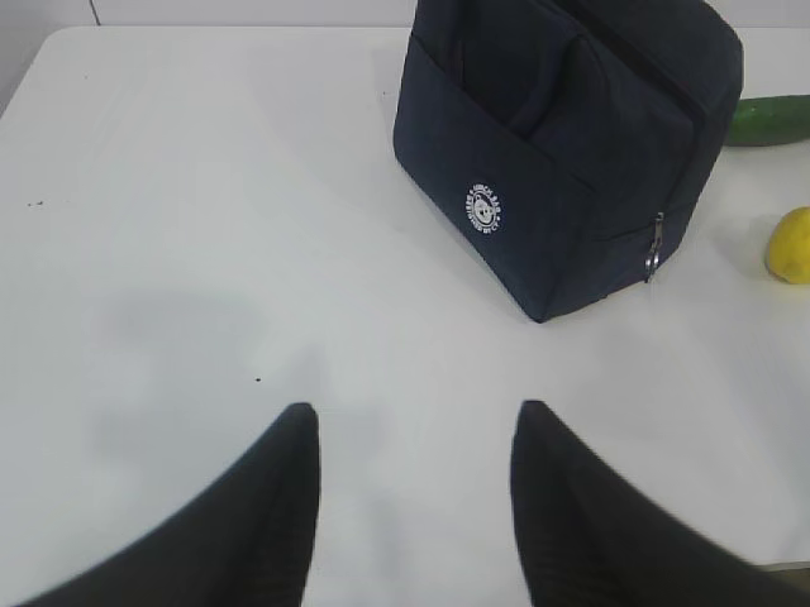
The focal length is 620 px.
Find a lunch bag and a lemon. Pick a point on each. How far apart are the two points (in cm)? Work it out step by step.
Lunch bag: pixel (557, 152), depth ≈ 36.4 cm
Lemon: pixel (791, 244), depth ≈ 46.1 cm
Offset across the image ≈ 20.0 cm
Depth offset = 46.1 - 36.4 = 9.7 cm
Distance = sqrt(offset across the image^2 + depth offset^2) = sqrt(20.0^2 + 9.7^2) = 22.2 cm
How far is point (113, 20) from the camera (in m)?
0.641
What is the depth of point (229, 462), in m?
0.364
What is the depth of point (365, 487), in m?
0.359
